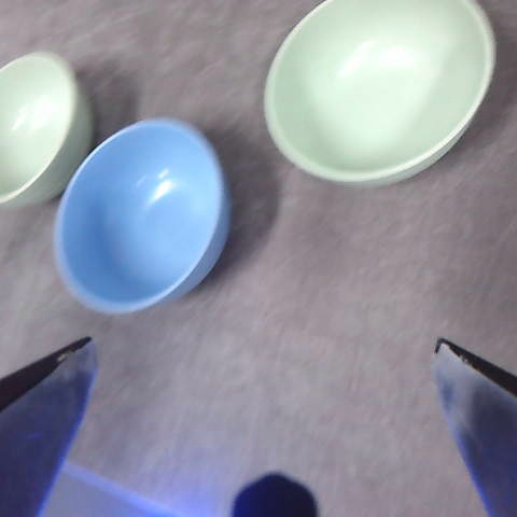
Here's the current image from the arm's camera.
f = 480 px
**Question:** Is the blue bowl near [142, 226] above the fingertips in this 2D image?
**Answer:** yes

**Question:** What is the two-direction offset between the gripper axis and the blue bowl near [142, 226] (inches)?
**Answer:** 3.9 in left and 1.9 in down

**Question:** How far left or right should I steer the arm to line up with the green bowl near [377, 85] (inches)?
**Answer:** 3.1 in right

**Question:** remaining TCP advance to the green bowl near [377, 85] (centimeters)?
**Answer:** 25.5 cm

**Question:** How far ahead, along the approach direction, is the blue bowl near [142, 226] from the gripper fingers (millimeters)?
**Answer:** 261 mm

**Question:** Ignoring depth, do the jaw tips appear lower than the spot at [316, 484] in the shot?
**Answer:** no

